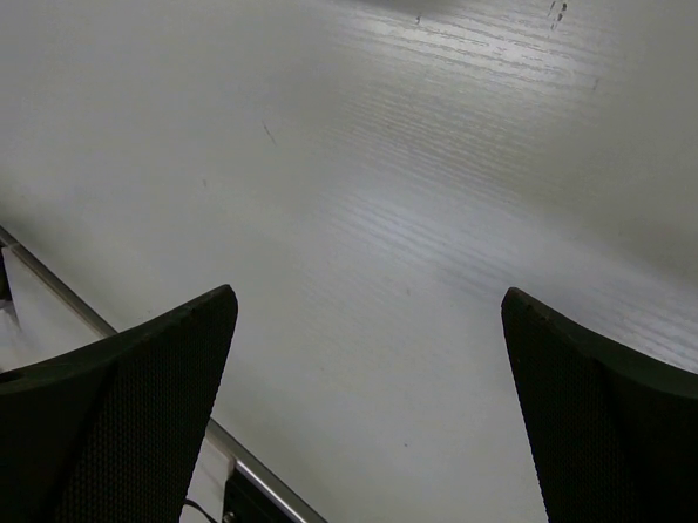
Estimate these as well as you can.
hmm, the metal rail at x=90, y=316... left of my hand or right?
left

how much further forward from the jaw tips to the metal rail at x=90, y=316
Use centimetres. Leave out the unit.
15.1

